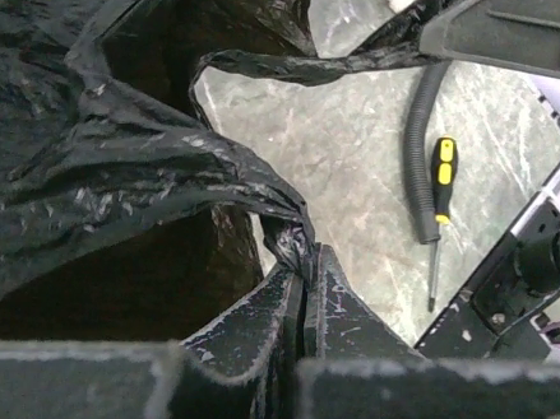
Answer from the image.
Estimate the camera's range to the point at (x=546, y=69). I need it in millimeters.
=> 254 mm
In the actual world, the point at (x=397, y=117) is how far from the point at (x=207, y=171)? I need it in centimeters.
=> 53.9 cm
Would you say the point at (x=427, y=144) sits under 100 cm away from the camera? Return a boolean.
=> true
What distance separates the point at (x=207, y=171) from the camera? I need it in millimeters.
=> 121 mm
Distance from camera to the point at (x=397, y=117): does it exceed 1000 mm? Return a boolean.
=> false
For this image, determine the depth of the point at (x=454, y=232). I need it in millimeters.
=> 608 mm
